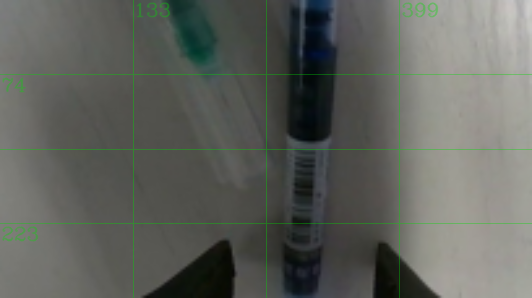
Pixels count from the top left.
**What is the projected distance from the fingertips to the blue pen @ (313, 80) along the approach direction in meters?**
0.01 meters

